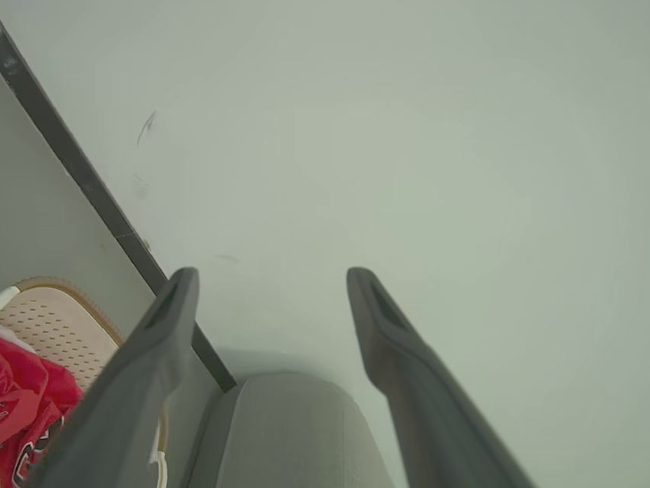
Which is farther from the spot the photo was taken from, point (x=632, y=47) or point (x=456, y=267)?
Point (x=456, y=267)
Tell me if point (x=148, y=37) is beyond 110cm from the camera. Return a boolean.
False
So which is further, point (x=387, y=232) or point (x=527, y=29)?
Point (x=387, y=232)
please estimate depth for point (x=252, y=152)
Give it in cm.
54.4cm
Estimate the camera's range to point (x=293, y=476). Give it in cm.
60.2cm
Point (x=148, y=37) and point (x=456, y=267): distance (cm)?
56.6cm
